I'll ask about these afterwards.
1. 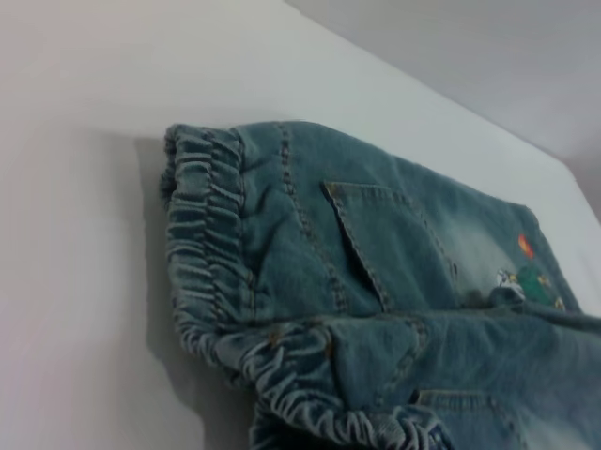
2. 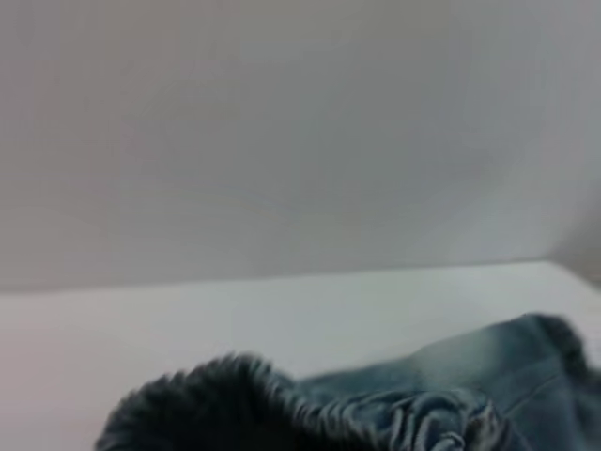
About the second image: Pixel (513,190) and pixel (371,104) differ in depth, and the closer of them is pixel (371,104).
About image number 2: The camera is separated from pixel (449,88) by 46.2 cm.
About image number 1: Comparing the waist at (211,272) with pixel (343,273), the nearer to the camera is the waist at (211,272).
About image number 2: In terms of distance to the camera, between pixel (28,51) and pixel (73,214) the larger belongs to pixel (73,214).
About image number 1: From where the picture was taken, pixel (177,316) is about 22.8 cm away.
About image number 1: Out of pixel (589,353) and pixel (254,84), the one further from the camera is pixel (589,353).
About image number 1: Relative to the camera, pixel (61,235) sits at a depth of 22.2 cm.
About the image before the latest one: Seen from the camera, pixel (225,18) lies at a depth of 38.7 cm.
